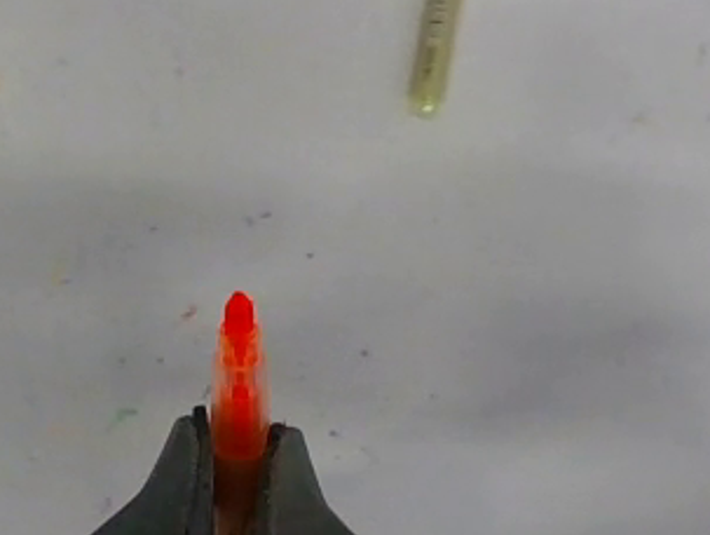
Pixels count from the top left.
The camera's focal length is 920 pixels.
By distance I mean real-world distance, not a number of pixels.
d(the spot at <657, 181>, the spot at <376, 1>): 16.7 centimeters
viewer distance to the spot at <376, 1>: 32.1 centimeters
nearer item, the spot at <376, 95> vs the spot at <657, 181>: the spot at <376, 95>
